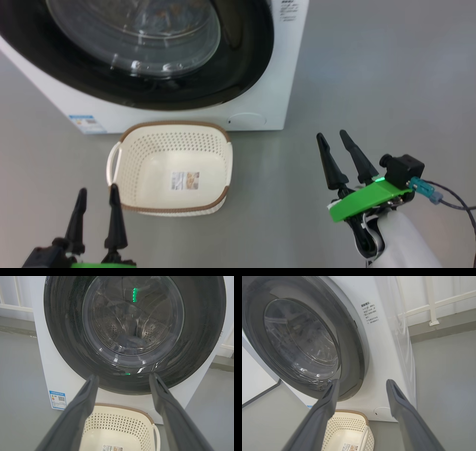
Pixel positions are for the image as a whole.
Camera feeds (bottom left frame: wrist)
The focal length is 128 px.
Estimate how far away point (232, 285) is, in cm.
29.7
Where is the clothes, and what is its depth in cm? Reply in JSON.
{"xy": [131, 342], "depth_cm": 41.3}
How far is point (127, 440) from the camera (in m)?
0.508
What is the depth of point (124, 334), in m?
0.403
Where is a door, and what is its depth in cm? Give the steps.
Pixel: (66, 329)
Opposite edges: (48, 330), (221, 330)
Apparent span = 221 - 48 = 173 px
True span ≈ 44.6 cm
Depth = focal length × true span / apparent span = 128 × 44.6 / 173 = 33.0 cm
